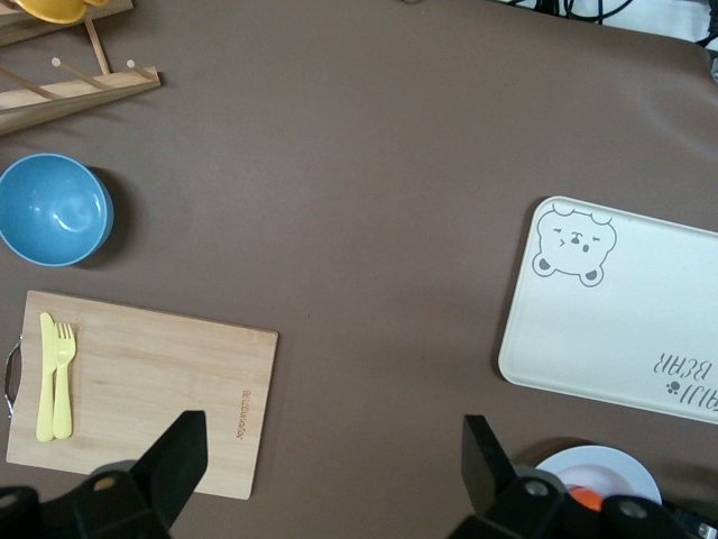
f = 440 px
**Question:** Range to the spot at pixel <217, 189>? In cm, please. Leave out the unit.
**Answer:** 57.6

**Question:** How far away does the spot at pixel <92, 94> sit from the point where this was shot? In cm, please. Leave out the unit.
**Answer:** 53.1

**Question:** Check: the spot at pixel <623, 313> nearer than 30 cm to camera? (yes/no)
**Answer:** No.

